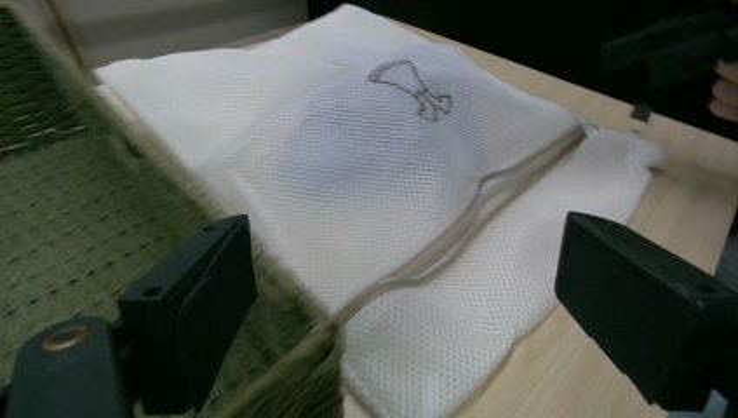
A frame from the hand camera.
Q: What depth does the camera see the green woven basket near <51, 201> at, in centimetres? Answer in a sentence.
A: In camera coordinates, the green woven basket near <51, 201> has a depth of 28.2 centimetres.
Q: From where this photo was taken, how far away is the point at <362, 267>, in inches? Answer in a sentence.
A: Relative to the camera, the point at <362, 267> sits at a depth of 10.2 inches.
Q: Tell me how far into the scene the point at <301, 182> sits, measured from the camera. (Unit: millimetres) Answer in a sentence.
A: In this image, the depth of the point at <301, 182> is roughly 321 millimetres.
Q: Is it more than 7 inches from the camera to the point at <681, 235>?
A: yes
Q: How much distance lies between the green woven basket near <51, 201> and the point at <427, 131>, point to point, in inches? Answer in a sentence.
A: A string stretched from the green woven basket near <51, 201> to the point at <427, 131> would measure 11.8 inches.
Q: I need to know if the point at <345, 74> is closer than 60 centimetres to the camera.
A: yes
